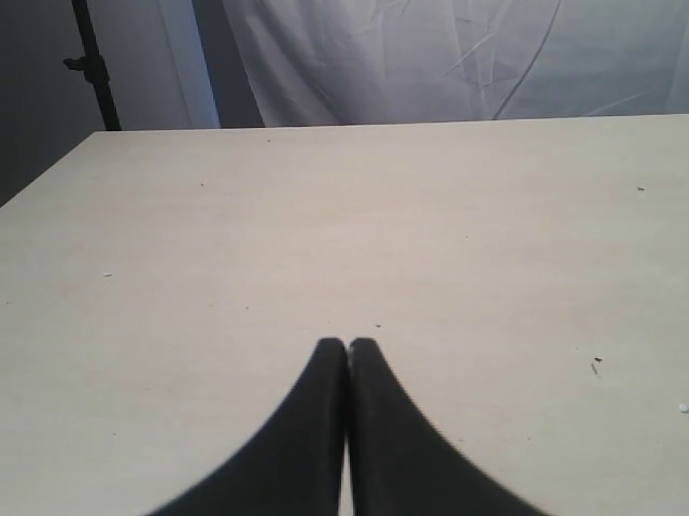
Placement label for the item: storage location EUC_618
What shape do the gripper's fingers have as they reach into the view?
They taper from a wide base to narrow tips.
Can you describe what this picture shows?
A gripper's dark fingers reach over a mostly bare, pale tabletop with a few small specks on it, with a wrinkled sheet and a black pole behind.
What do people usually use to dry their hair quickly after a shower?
A hair dryer
Relative to the camera, is the dark stand pole at pixel (92,65) nearer than point (459,214)?
No
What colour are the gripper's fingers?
Black or very dark grey
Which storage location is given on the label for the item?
The storage location is EUC_618.
